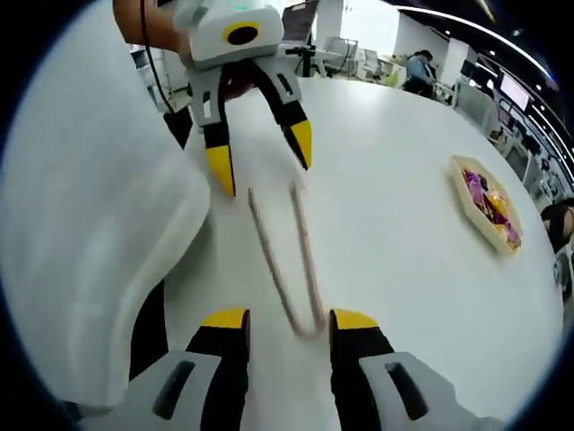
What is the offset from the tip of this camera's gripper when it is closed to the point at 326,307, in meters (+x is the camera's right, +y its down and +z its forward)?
(0.015, 0.009, 0.004)

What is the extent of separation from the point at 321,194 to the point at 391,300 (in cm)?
12.3

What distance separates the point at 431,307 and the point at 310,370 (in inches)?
4.71

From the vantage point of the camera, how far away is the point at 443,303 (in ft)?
0.412

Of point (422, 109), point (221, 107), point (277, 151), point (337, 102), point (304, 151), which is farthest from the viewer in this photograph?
point (422, 109)

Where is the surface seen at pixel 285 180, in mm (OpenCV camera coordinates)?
(-5, -45, 204)

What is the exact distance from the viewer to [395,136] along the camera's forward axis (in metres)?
0.284

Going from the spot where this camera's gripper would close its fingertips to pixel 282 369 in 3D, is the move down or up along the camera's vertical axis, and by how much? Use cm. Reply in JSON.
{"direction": "down", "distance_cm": 4.8}

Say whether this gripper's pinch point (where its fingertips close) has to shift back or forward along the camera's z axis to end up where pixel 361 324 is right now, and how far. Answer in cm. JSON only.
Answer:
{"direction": "back", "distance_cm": 4.8}

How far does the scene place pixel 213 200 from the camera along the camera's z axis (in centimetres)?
18.8

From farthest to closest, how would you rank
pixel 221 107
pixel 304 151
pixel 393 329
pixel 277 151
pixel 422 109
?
pixel 422 109 > pixel 277 151 > pixel 304 151 > pixel 221 107 > pixel 393 329

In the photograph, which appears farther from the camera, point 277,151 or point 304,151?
point 277,151

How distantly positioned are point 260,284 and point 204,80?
18.7 cm

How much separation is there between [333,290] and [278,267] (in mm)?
47

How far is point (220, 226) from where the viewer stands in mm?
170

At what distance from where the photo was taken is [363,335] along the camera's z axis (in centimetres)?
7.1

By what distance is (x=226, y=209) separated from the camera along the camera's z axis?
181 millimetres

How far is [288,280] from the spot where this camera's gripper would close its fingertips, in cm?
2.3

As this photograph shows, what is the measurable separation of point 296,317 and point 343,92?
51.9cm

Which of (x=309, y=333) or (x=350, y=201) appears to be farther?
(x=350, y=201)

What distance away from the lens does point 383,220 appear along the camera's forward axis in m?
0.177

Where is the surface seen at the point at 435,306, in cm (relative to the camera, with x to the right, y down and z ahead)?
(13.4, 7.8, 12.5)

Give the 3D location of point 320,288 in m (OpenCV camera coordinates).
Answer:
(0.023, 0.051, 0.140)

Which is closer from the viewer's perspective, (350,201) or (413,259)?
(413,259)

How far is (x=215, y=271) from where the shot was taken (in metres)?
0.146

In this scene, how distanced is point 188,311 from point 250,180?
146mm

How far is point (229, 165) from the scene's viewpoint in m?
0.156
